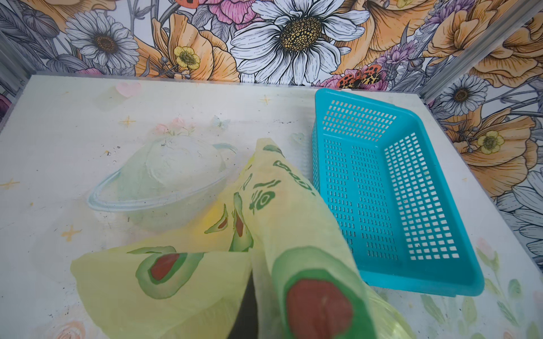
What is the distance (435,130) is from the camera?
614 mm

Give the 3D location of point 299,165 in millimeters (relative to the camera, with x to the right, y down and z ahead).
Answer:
(81, 4, 445)

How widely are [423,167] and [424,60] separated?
411mm

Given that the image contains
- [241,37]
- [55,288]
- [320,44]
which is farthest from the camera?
[320,44]

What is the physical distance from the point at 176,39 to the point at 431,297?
2.428ft

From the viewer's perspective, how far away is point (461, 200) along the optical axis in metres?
0.498

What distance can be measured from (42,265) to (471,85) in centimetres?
110.9

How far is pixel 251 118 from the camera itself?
19.07 inches

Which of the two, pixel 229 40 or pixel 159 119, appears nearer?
pixel 159 119

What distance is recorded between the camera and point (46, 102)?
397 mm

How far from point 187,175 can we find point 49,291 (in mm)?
237

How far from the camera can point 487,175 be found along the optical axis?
1.921ft

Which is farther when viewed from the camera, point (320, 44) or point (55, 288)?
point (320, 44)

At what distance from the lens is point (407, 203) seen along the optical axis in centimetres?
41.4

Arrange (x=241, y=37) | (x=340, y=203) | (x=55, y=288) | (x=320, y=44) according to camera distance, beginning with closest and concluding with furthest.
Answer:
(x=55, y=288)
(x=340, y=203)
(x=241, y=37)
(x=320, y=44)

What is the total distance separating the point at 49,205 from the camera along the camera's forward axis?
31.3 centimetres

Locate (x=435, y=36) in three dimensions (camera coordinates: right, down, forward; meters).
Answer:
(0.487, -0.338, 0.541)

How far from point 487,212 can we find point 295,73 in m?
0.619

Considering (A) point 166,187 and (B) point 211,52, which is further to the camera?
(B) point 211,52

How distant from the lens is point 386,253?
38.6 cm

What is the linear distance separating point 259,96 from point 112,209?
402mm

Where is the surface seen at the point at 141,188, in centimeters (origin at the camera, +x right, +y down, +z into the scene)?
(-22.9, 4.5, 35.4)

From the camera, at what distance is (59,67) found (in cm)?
45.2
